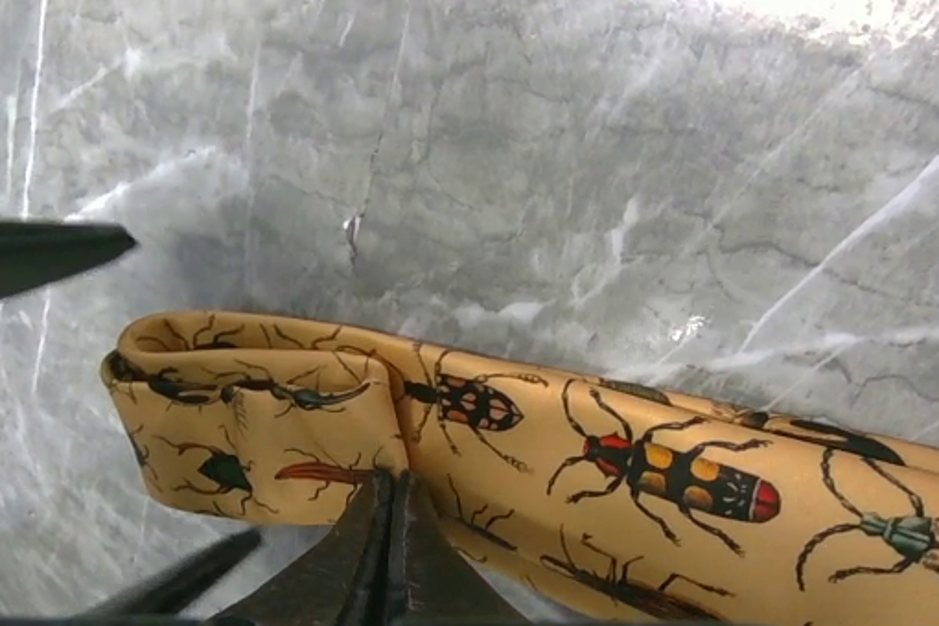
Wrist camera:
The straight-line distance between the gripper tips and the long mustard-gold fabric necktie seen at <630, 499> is 5.2 centimeters.
